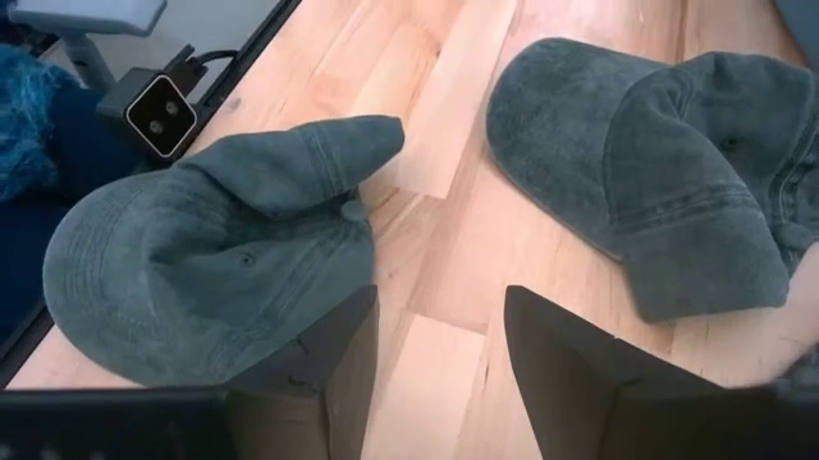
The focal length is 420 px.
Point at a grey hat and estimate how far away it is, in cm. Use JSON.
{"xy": [658, 152], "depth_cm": 21.4}
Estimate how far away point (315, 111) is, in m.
0.32
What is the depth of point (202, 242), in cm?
20.8
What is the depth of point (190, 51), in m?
0.30
